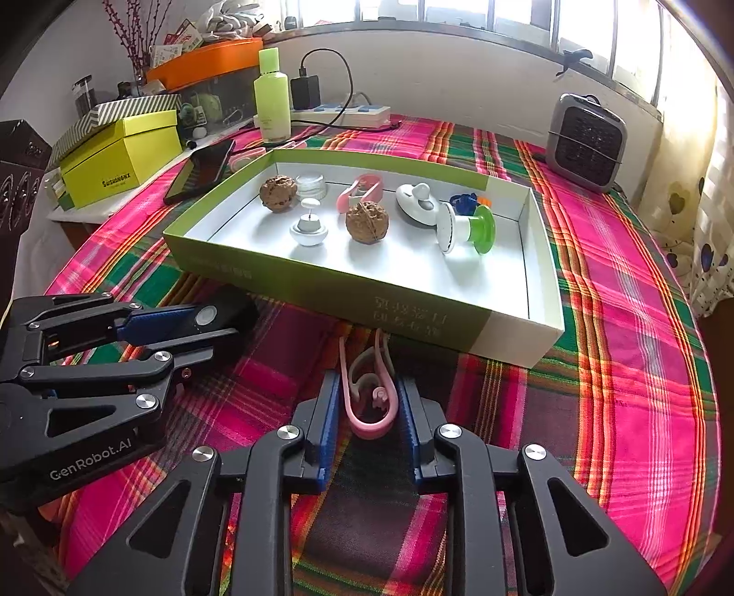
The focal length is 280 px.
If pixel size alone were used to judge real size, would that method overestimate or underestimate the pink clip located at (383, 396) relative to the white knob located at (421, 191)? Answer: overestimate
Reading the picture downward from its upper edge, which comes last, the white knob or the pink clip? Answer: the pink clip
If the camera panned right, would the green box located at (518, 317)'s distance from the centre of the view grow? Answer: no
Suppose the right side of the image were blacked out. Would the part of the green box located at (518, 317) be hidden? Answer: yes
